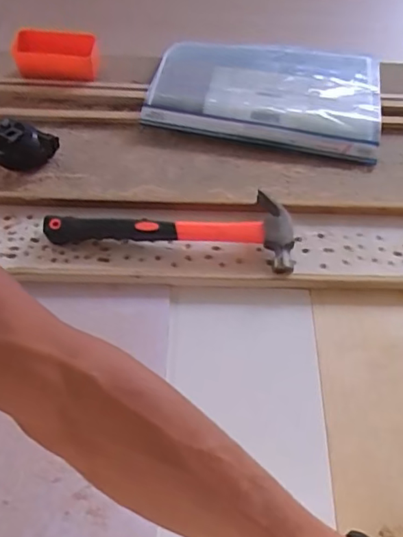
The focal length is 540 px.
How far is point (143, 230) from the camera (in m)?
0.570
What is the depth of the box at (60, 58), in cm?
71.7
